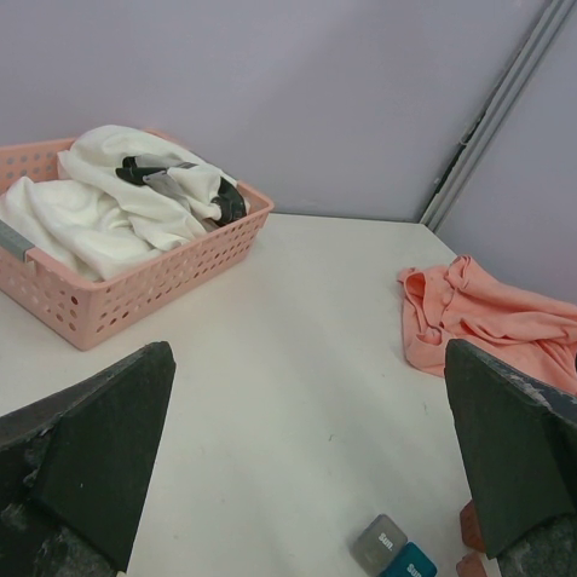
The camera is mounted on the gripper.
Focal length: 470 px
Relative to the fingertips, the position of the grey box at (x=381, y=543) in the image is lower.
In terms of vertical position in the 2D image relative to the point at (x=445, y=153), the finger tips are further down.
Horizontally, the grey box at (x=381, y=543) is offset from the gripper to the right.
